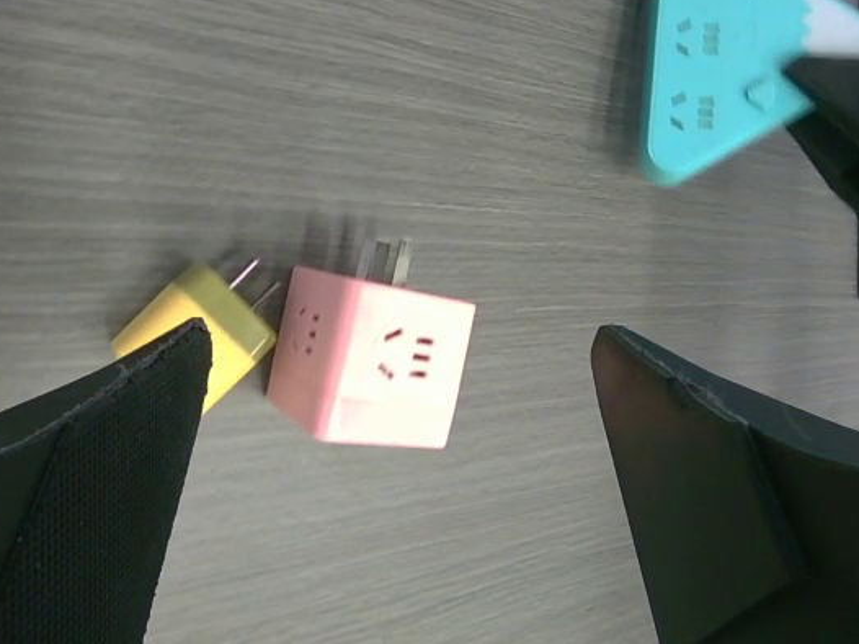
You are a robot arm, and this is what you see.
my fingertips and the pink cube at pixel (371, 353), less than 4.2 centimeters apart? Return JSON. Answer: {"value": false}
